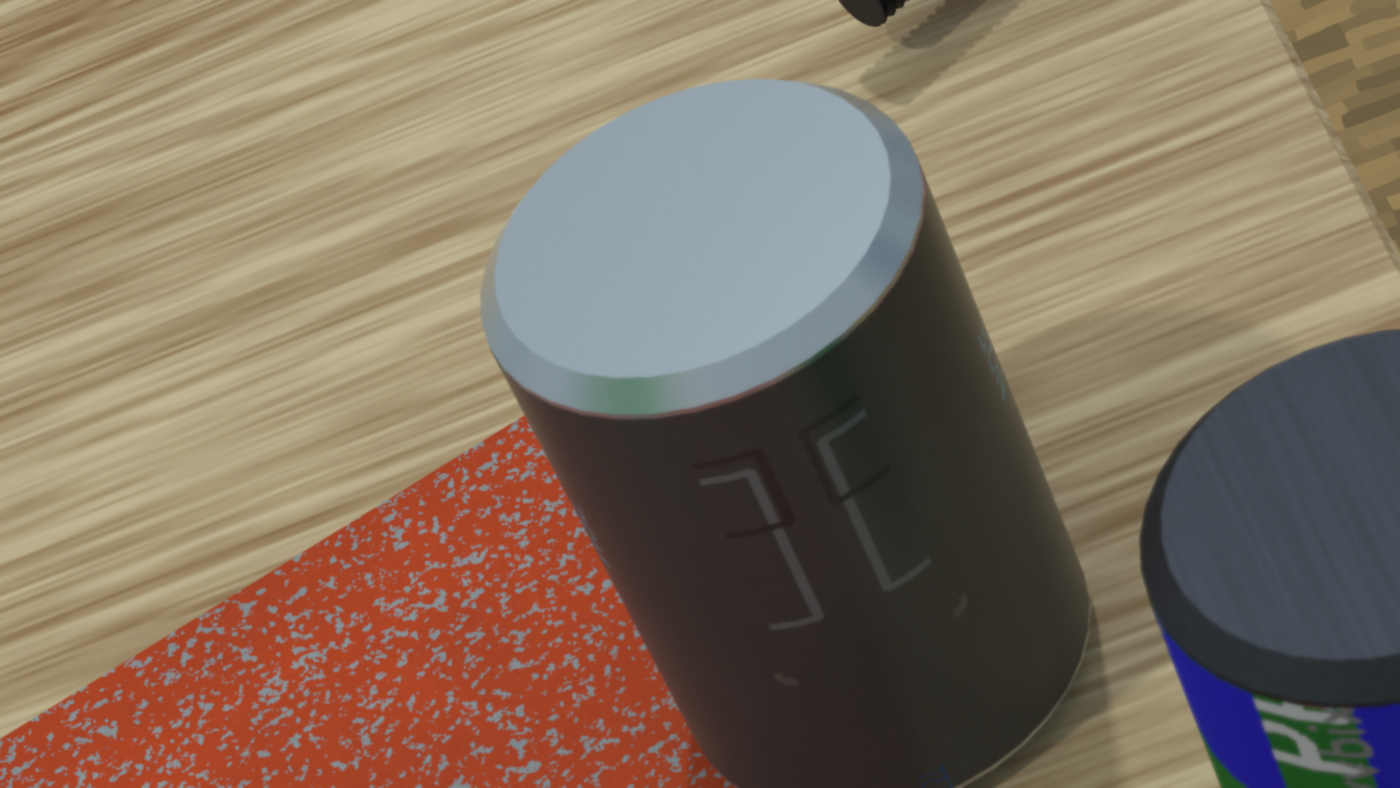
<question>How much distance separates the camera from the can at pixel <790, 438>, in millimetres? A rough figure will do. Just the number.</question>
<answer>608</answer>
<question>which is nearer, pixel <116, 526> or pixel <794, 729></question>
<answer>pixel <794, 729></answer>
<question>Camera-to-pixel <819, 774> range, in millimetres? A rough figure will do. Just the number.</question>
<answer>664</answer>
